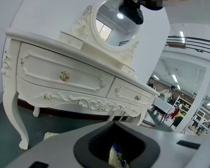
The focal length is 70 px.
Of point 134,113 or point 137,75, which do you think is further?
point 137,75

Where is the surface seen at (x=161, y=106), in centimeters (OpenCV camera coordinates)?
(159.6, 64.7, 159.1)

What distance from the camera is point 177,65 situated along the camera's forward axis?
2.49 metres

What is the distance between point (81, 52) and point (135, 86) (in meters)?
0.31

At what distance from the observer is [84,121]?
850mm

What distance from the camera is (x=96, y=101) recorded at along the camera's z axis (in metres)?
0.33

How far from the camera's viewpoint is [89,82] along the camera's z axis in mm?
284

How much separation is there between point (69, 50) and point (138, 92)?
0.39 m

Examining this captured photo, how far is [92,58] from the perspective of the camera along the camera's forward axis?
0.23 meters

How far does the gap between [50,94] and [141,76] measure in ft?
3.33

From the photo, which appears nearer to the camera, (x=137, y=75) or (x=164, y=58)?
(x=137, y=75)

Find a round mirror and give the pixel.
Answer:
[114,24]

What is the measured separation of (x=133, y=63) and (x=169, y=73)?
4.92 m

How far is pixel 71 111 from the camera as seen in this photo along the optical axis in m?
0.78

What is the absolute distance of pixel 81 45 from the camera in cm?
44.6

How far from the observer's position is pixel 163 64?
11.400 ft

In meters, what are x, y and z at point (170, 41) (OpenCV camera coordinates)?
(3.257, -2.248, 2.419)

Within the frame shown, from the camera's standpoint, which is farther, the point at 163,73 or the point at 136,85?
the point at 163,73
